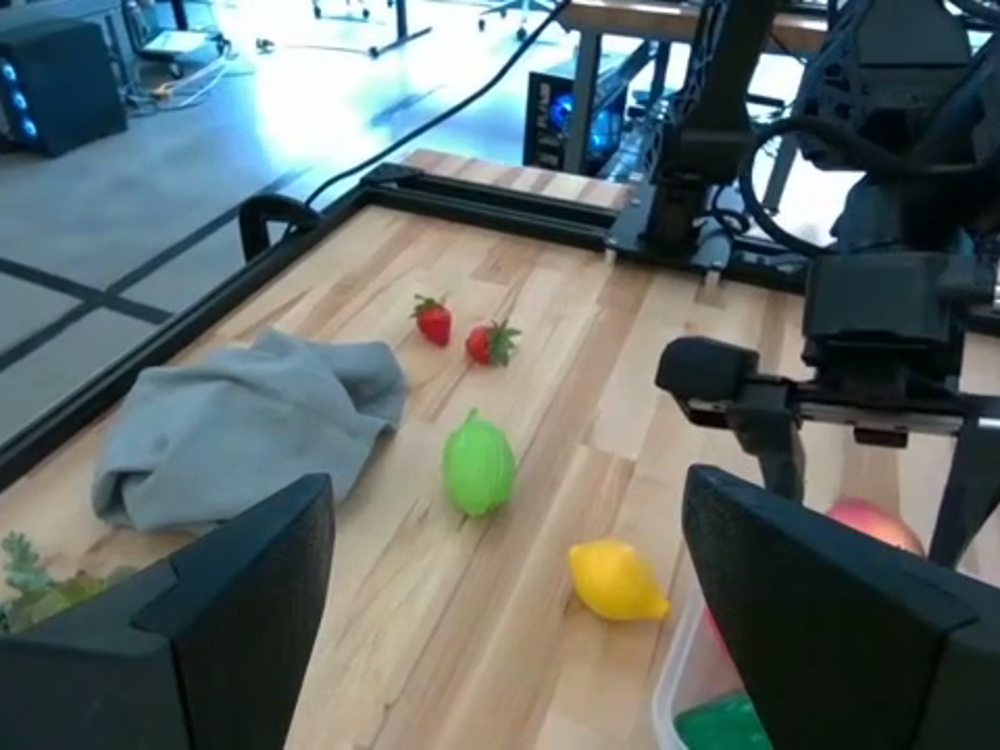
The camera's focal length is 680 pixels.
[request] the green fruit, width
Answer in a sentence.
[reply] The width across the green fruit works out to 55 mm.
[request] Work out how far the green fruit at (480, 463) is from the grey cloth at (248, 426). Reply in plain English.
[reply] Straight-line distance, the green fruit to the grey cloth: 157 mm.
